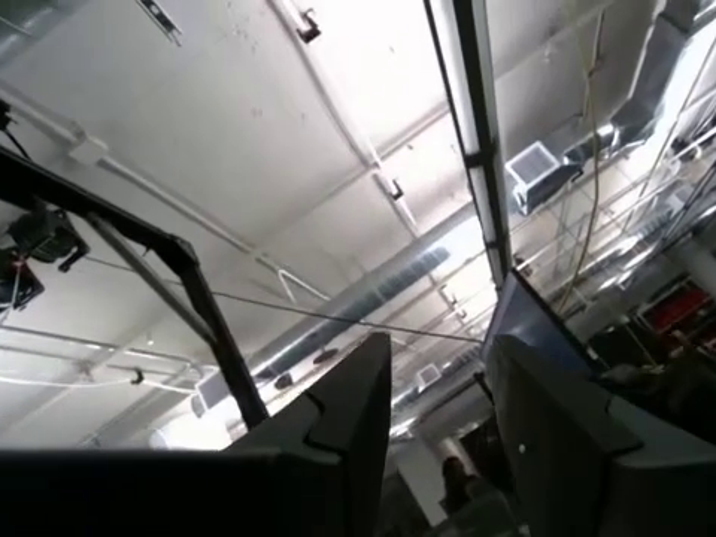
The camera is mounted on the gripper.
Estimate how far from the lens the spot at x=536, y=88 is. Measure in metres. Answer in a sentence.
The depth is 3.53 m.
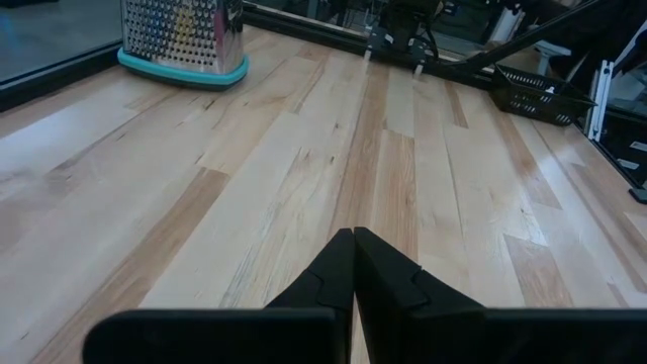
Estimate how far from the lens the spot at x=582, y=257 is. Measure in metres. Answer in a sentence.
The depth is 0.31 m.
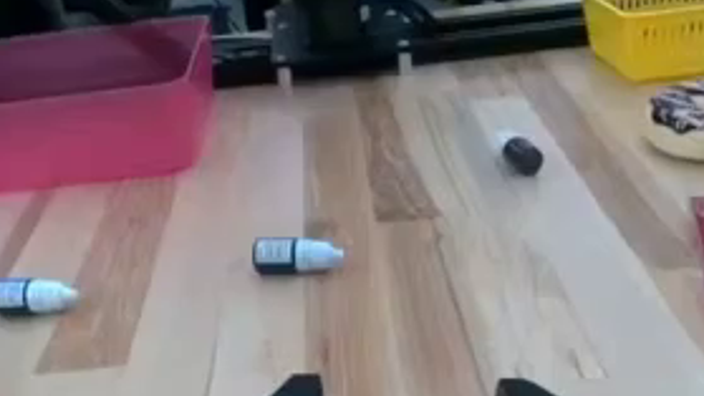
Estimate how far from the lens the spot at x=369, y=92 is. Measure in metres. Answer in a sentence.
The depth is 0.71 m.
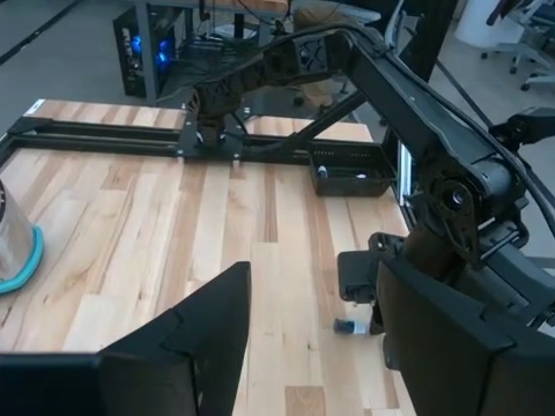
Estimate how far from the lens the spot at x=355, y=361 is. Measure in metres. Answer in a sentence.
The depth is 0.46 m.
